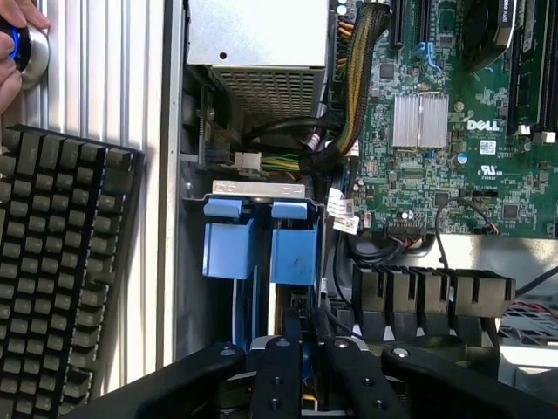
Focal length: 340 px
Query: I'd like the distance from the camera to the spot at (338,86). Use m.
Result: It's roughly 0.284 metres from the lens.
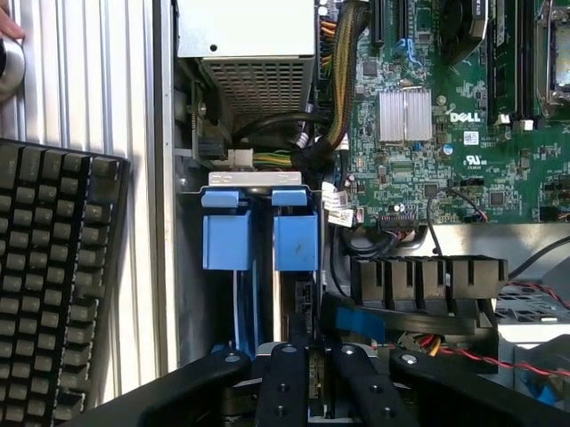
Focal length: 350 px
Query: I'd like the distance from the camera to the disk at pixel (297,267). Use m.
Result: It's roughly 0.169 metres from the lens.
